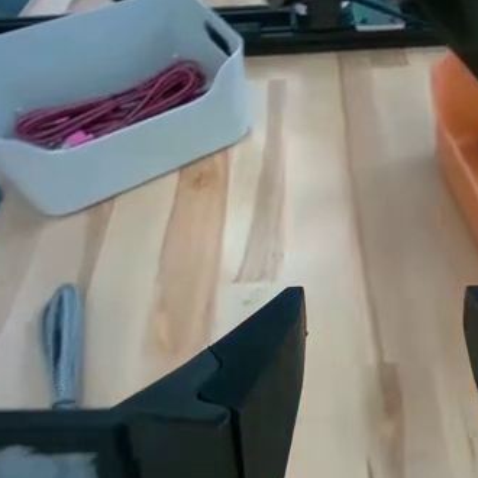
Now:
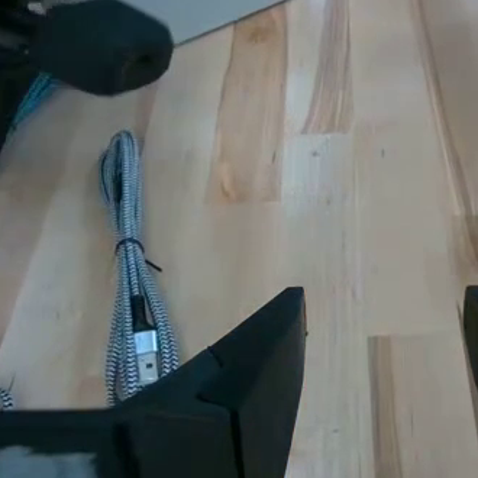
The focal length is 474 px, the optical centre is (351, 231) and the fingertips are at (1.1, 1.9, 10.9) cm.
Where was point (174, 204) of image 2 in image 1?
[111, 358]
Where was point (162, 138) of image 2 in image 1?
[105, 287]
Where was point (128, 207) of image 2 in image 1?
[65, 367]
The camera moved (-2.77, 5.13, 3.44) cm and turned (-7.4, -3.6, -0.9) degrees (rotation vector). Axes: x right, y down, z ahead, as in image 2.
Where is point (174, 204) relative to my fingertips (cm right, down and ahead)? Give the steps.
Same point in image 1: (111, 358)
Lens distortion: small
Corrected for the turn = (111, 358) rotated by (7.4, 3.6, 0.9) degrees = (151, 288)
Shift in y = 288 - 204 = 84 px
Pixels from centre = 288 - 231 = 57 px
Depth = (focal length · move down - pixels from centre · move ahead) / shift = (474 · 5.13 - 57 · 3.44) / 84 = (2431.62 - 196.08) / 84 = 2235.54 / 84 = 26.6 cm
Right of the camera = (x - centre x) · depth / focal length = (174 - 351) · 26.6 / 474 = -9.9 cm
Down from the camera = (y - centre y) · depth / focal length = (204 - 231) · 26.6 / 474 = -1.5 cm
From the fingertips = (right, down, depth) - fingertips = (-9.9, -1.5, 26.6) - (1.1, 1.9, 10.9) = (-11.0, -3.4, 15.7) cm
Would closing now pinch that exact spot? no
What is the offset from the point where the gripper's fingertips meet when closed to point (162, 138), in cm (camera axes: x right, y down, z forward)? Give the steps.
Same point in image 1: (105, 287)
Lens distortion: small
Corrected for the turn = (105, 287) rotated by (7.4, 3.6, 0.9) degrees = (143, 221)
Shift in y = 221 - 138 = 83 px
Pixels from centre = 221 - 231 = -10 px
Depth = (focal length · move down - pixels from centre · move ahead) / shift = (474 · 5.13 - (-10) · 3.44) / 83 = (2431.62 - (-34.4)) / 83 = 2466.02 / 83 = 29.7 cm
Right of the camera = (x - centre x) · depth / focal length = (162 - 351) · 29.7 / 474 = -11.8 cm
Down from the camera = (y - centre y) · depth / focal length = (138 - 231) · 29.7 / 474 = -5.8 cm
From the fingertips = (right, down, depth) - fingertips = (-11.8, -5.8, 29.7) - (1.1, 1.9, 10.9) = (-12.9, -7.7, 18.8) cm
Would closing now pinch that exact spot? no
